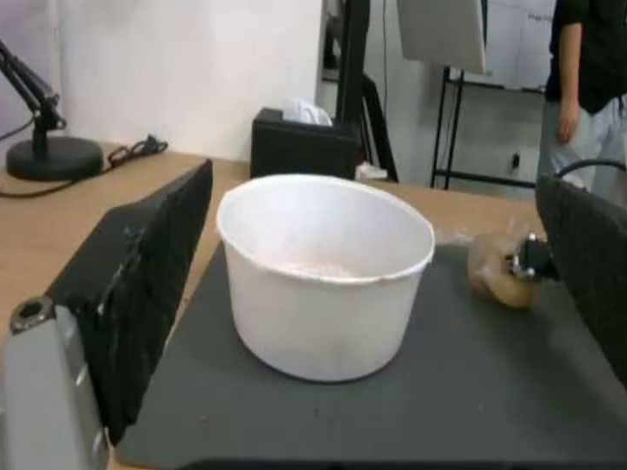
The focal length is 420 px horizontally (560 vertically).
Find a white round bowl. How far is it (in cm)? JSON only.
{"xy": [328, 253], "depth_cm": 54.7}
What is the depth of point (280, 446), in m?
0.33
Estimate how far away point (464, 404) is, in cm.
38.5
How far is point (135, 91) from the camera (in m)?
0.88
